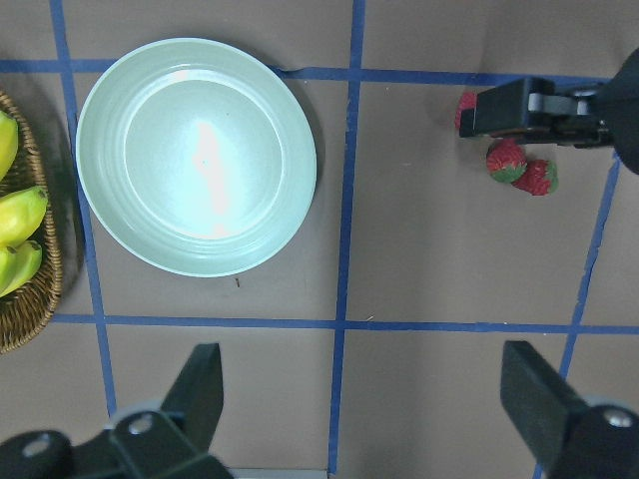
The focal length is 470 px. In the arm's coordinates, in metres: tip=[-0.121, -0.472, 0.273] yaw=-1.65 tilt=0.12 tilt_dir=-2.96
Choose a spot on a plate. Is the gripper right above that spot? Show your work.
Plate: at (196, 159)
Where the gripper would land: (336, 183)
Error right in the image ≈ -0.121 m
Error up in the image ≈ 0.026 m
Image right, in the arm's axes = (cos(yaw), sin(yaw)) = (cos(-1.65), sin(-1.65)) = (-0.079, -0.997)
Image up, in the arm's axes = (-sin(yaw), cos(yaw)) = (0.997, -0.079)
Move = error right × image right + error up × image up = -0.121 × (-0.079, -0.997) + 0.026 × (0.997, -0.079) = (0.035, 0.119) m
New position = tip + move = (-0.121, -0.472) + (0.035, 0.119) = (-0.086, -0.353) m
Distance to move = √(0.035² + 0.119²) = 0.124 m
Lined up (within 0.02 m)? 0.124 ≥ 0.02, so no
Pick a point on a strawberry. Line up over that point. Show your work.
Strawberry: at (504, 159)
Where the gripper would land: (336, 183)
Error right in the image ≈ 0.138 m
Error up in the image ≈ 0.023 m
Image right, in the arm's axes = (cos(yaw), sin(yaw)) = (cos(-1.65), sin(-1.65)) = (-0.079, -0.997)
Image up, in the arm's axes = (-sin(yaw), cos(yaw)) = (0.997, -0.079)
Move = error right × image right + error up × image up = 0.138 × (-0.079, -0.997) + 0.023 × (0.997, -0.079) = (0.012, -0.139) m
New position = tip + move = (-0.121, -0.472) + (0.012, -0.139) = (-0.109, -0.611) m
Distance to move = √(0.012² + (-0.139)²) = 0.140 m
Lined up to begin with (within 0.02 m)? 0.140 ≥ 0.02, so no
